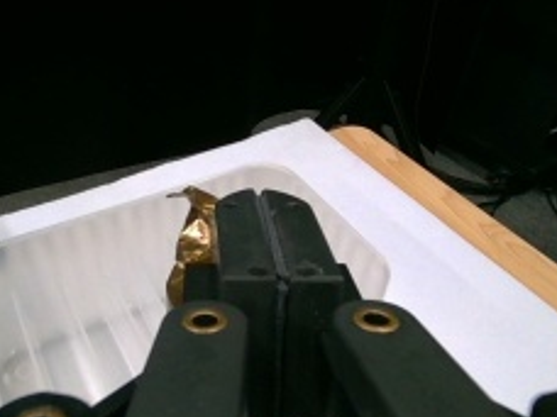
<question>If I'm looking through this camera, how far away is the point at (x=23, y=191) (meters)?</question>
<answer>1.364m</answer>
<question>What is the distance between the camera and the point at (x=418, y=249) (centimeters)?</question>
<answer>46.3cm</answer>
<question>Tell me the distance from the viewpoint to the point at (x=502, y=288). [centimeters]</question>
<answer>44.0cm</answer>
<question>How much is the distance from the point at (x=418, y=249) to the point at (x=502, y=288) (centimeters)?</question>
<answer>6.8cm</answer>
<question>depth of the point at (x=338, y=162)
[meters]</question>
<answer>0.547m</answer>
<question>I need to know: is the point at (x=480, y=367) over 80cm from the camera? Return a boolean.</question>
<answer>False</answer>
